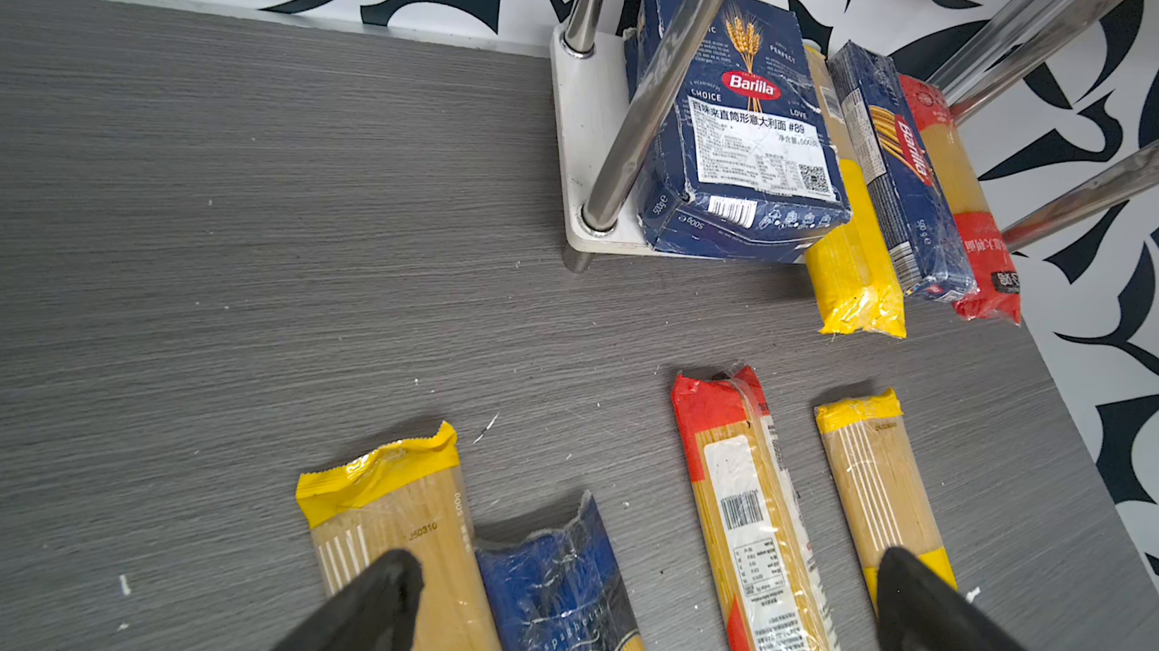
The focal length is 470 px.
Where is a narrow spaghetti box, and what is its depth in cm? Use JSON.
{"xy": [917, 226], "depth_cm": 42.8}
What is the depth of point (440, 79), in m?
0.419
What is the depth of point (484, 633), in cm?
26.7
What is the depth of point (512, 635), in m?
0.272
